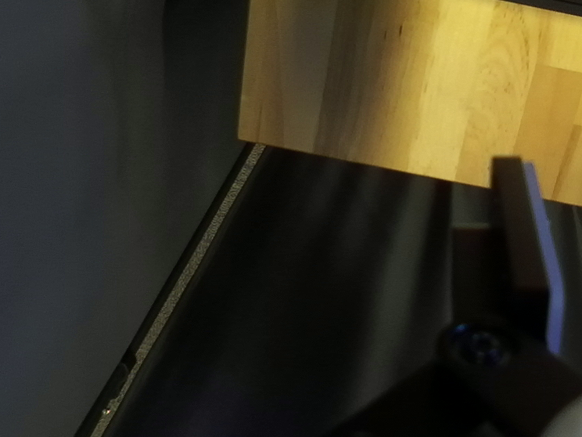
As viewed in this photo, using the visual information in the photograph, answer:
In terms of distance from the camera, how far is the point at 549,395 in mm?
92

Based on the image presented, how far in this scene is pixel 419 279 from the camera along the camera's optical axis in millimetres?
922

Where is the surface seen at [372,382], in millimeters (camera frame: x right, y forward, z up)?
(80, 803, -157)

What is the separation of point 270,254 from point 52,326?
345 millimetres

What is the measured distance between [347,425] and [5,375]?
0.526 metres

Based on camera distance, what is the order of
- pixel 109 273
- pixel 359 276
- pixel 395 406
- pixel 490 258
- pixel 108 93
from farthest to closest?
pixel 359 276 → pixel 109 273 → pixel 108 93 → pixel 490 258 → pixel 395 406

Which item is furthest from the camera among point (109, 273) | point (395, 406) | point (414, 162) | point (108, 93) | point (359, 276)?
point (359, 276)

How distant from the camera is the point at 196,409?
779 mm

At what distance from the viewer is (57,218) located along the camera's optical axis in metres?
0.600

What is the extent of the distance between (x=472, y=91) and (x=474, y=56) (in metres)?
0.024

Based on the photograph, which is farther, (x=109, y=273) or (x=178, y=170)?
(x=178, y=170)

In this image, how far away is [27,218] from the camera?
21.98 inches

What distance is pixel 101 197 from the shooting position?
0.663m

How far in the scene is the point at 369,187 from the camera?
1.053 meters

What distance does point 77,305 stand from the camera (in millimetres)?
669

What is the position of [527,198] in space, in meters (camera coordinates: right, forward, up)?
(0.036, 0.123, 0.003)

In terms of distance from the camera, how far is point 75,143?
0.594 m

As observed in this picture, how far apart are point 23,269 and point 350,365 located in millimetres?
357

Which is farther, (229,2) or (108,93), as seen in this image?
(229,2)

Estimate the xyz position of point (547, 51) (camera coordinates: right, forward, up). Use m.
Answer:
(0.164, 0.517, 0.108)

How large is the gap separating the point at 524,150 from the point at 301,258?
427 millimetres

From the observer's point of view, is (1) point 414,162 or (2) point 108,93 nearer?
(1) point 414,162

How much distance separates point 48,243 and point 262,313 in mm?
316
